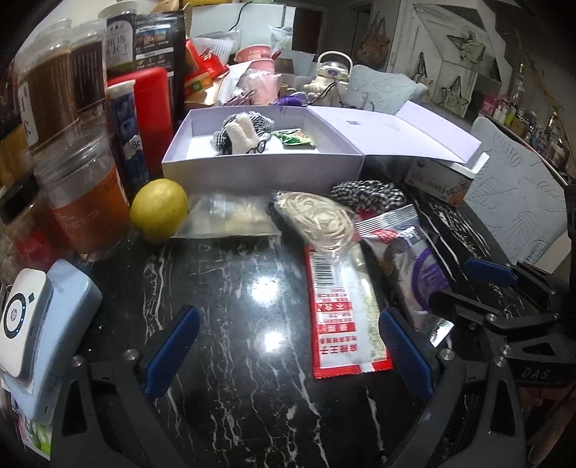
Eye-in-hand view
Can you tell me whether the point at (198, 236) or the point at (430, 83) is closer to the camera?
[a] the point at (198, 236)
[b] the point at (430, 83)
a

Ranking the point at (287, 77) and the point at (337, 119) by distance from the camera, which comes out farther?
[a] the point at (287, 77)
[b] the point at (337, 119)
a

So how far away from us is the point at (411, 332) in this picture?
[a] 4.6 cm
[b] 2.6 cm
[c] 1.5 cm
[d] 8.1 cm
d

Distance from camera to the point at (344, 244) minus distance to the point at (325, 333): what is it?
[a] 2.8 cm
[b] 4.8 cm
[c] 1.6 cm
b

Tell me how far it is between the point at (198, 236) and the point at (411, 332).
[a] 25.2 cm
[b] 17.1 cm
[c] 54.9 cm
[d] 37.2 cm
b

